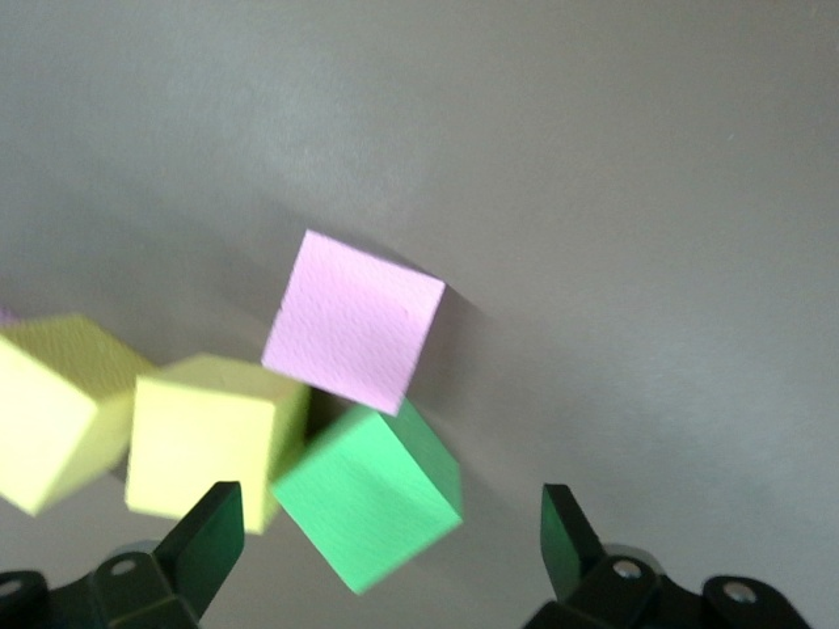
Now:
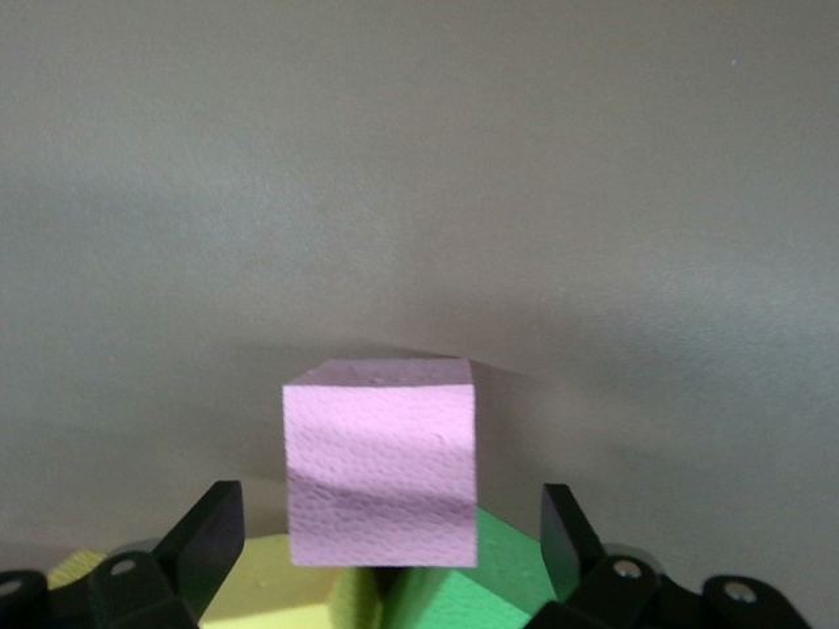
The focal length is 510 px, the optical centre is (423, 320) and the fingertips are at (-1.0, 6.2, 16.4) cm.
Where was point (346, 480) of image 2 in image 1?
[326, 318]
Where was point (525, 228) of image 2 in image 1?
[527, 199]
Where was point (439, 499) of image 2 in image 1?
[388, 357]
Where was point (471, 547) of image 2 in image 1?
[396, 399]
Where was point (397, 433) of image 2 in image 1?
[376, 297]
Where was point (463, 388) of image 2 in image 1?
[437, 282]
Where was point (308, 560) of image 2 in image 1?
[274, 365]
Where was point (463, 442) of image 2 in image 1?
[421, 322]
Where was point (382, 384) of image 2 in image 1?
[378, 260]
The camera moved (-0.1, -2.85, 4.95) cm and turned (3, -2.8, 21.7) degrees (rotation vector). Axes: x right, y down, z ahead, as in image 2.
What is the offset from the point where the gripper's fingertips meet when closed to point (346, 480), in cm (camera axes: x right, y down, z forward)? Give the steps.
Match in image 1: (326, 318)
Lens distortion: small
Without the rotation = (326, 318) rotated by (-3, 2.8, -21.7) degrees = (362, 375)
Parallax in y = 375 − 480 = -105 px
Pixels from centre = 375 − 320 = 55 px
Depth = (focal length × move down − pixels from centre × move ahead) / parallax = (510 × (-2.85) − 55 × 4.95) / (-105) = (-1453.5 − 272.25) / (-105) = -1725.75 / (-105) = 16.4 cm
Right of the camera = (x − centre x) × depth / focal length = (346 − 423) × 16.4 / 510 = -2.5 cm
Down from the camera = (y − centre y) × depth / focal length = (480 − 320) × 16.4 / 510 = 5.1 cm
Offset = (right, down, depth) − fingertips = (-2.5, 5.1, 16.4) − (-1.0, 6.2, 16.4) = (-1.5, -1.1, 0.0) cm
Between the fingers? maybe
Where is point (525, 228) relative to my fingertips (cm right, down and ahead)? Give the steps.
Match in image 1: (527, 199)
Lens distortion: small
Without the rotation = (527, 199) rotated by (-3, 2.8, -21.7) degrees = (504, 191)
Parallax in y = 191 − 228 = -37 px
Pixels from centre = 191 − 320 = -129 px
Depth = (focal length × move down − pixels from centre × move ahead) / parallax = (510 × (-2.85) − (-129) × 4.95) / (-37) = (-1453.5 − (-638.55)) / (-37) = -814.95 / (-37) = 22.0 cm
Right of the camera = (x − centre x) × depth / focal length = (525 − 423) × 22.0 / 510 = 4.4 cm
Down from the camera = (y − centre y) × depth / focal length = (228 − 320) × 22.0 / 510 = -4.0 cm
Offset = (right, down, depth) − fingertips = (4.4, -4.0, 22.0) − (-1.0, 6.2, 16.4) = (5.4, -10.2, 5.6) cm
Between the fingers? no
